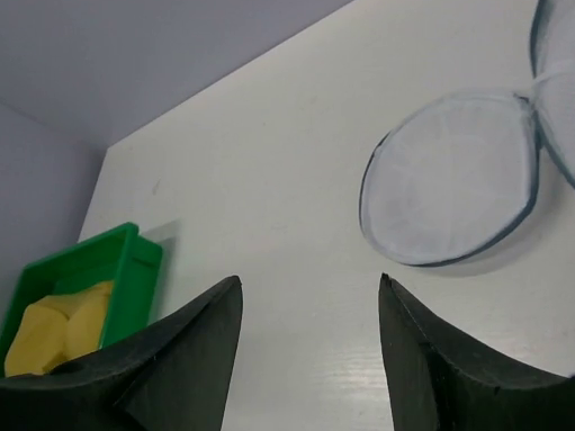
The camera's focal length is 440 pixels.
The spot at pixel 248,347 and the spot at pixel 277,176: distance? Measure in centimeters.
20.4 cm
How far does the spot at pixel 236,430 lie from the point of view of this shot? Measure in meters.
0.422 m
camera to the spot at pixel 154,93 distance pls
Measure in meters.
0.812 m
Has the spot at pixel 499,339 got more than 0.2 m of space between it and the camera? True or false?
true
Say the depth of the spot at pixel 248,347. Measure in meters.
0.457 m
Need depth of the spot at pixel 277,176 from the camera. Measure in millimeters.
541 mm
